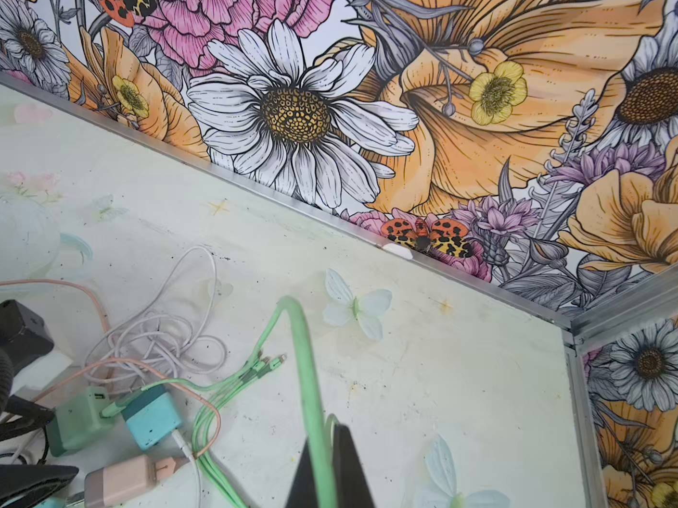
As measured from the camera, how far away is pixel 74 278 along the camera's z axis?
15.03 inches

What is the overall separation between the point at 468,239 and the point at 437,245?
0.165 feet

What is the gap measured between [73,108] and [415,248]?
638mm

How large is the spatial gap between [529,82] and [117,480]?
53.2 centimetres

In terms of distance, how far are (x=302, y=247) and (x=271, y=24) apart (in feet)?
0.891

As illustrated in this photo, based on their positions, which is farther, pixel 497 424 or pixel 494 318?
pixel 494 318

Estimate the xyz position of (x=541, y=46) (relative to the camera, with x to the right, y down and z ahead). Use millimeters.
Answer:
(202, -193, 331)

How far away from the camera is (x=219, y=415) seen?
0.342 m

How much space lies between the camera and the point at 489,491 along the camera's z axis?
14.70 inches

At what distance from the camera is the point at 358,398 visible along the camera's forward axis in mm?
393

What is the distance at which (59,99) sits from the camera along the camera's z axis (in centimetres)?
55.3

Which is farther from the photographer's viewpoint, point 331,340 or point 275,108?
point 275,108

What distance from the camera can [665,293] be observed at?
1.520 ft

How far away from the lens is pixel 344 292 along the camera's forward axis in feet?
1.543

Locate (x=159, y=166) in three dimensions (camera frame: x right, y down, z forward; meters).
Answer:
(-0.287, -0.131, 0.510)

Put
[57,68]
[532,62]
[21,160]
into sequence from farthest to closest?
[57,68] > [21,160] > [532,62]

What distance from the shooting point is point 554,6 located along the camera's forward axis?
30.9cm

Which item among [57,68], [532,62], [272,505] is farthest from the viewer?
[57,68]

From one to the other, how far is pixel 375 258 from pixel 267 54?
307 mm

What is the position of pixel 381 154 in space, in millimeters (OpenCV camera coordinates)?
(60, -132, 465)

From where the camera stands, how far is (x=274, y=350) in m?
0.397

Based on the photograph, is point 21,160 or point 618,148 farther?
point 21,160

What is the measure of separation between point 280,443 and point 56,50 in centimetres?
64.1
